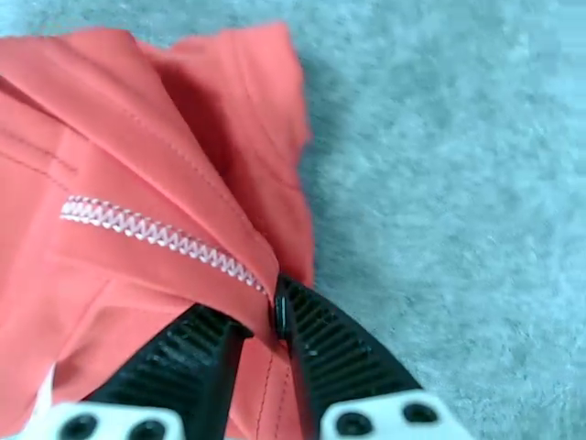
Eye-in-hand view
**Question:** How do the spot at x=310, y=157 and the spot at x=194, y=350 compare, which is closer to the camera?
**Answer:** The spot at x=194, y=350.

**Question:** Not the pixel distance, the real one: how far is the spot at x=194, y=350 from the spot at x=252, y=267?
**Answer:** Approx. 3.4 cm.

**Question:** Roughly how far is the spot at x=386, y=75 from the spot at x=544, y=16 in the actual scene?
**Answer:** Approx. 6.6 cm.

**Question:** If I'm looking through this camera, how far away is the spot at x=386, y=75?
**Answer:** Approx. 17.0 cm.

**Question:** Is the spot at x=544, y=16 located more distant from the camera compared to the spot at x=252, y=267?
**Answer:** Yes.

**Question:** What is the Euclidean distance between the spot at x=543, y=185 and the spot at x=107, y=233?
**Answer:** Approx. 18.0 cm.

